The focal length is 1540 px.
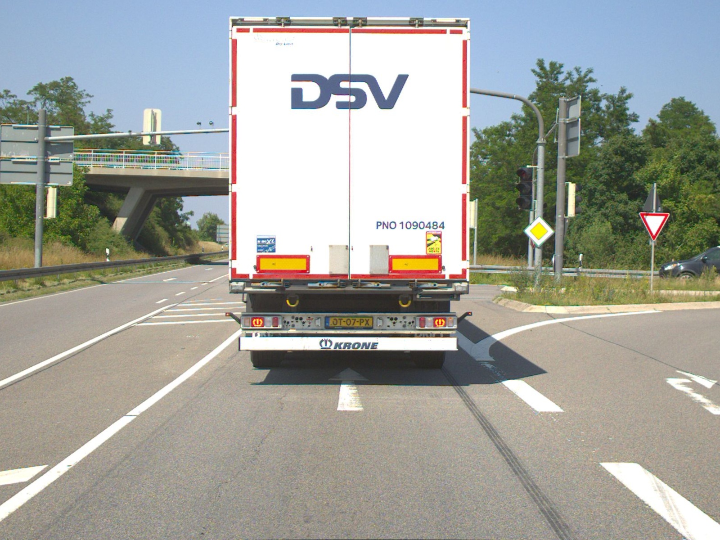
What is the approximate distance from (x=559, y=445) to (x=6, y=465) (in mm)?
4072

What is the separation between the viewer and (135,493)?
358 inches

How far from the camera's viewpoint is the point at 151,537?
7.80 metres

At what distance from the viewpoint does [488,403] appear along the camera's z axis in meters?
14.6

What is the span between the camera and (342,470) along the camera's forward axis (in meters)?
10.2

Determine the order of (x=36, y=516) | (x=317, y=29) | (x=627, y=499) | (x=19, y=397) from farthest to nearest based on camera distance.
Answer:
(x=317, y=29) → (x=19, y=397) → (x=627, y=499) → (x=36, y=516)

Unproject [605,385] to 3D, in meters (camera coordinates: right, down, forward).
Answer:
(2.63, 1.23, 16.53)

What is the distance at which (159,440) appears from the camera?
11.5 meters

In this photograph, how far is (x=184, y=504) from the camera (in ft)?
28.9

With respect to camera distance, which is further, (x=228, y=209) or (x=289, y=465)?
(x=228, y=209)

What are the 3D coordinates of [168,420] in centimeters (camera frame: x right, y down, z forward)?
(-159, 124, 1287)

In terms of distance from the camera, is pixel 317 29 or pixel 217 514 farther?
pixel 317 29

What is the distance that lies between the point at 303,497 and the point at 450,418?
436 centimetres

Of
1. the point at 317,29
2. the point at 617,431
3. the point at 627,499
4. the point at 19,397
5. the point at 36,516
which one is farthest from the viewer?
the point at 317,29

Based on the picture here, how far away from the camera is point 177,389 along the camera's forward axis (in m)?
15.6

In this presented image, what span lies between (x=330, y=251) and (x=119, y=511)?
840cm

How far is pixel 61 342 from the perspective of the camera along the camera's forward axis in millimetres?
22447

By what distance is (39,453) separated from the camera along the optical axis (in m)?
10.8

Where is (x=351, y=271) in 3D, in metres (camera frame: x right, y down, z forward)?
(-0.09, 0.01, 16.25)

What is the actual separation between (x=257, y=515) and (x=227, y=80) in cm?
851

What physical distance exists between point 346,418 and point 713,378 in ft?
20.3

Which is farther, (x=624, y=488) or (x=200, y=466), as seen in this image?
(x=200, y=466)

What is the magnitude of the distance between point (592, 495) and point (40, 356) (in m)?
11.8
